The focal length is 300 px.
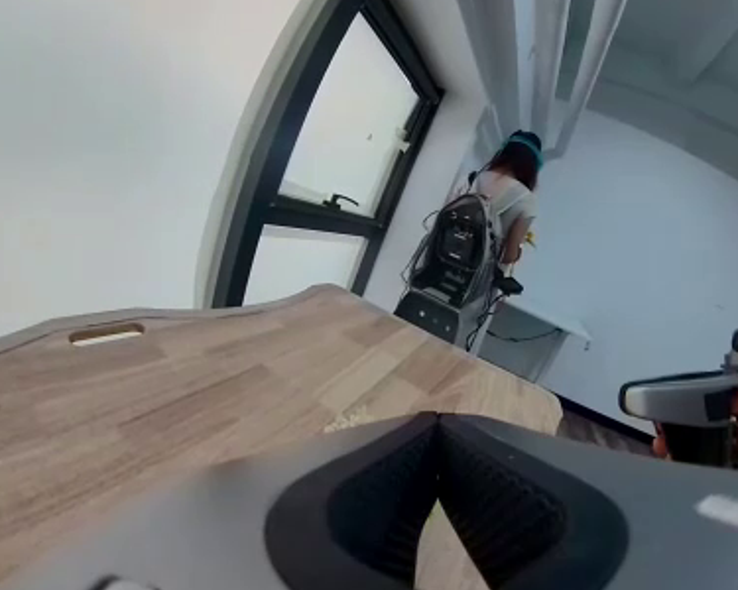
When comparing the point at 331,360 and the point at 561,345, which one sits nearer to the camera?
the point at 331,360

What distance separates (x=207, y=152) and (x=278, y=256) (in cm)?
50.0

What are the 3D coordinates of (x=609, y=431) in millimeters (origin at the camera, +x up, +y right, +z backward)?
(-1237, 1970, -1895)

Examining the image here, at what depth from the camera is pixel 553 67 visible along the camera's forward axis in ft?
3.373

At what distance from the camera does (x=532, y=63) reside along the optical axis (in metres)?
1.100

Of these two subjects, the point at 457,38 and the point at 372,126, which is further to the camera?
the point at 372,126

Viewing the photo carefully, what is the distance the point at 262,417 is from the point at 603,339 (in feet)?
8.317

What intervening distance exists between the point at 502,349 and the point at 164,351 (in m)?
2.217

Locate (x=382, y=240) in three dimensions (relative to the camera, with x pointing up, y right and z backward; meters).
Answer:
(0.314, 0.075, -1.701)

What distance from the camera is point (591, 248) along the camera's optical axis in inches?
74.88

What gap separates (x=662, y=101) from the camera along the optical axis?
1.437m

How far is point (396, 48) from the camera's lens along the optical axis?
986mm

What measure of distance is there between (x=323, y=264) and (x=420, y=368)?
949mm

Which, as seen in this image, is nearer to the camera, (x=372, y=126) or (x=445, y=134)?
(x=372, y=126)

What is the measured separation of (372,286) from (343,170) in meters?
0.717

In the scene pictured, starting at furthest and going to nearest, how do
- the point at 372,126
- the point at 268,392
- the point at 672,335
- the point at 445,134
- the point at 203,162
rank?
the point at 672,335
the point at 445,134
the point at 372,126
the point at 203,162
the point at 268,392

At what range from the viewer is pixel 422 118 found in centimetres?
146.2

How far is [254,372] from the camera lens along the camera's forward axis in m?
0.464

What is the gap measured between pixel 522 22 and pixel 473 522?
1.586 m

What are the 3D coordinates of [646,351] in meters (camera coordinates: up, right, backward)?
(-0.517, 2.219, -1.750)

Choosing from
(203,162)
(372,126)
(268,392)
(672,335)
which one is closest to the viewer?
(268,392)

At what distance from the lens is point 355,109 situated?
1108mm

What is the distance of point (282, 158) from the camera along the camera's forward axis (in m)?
0.864
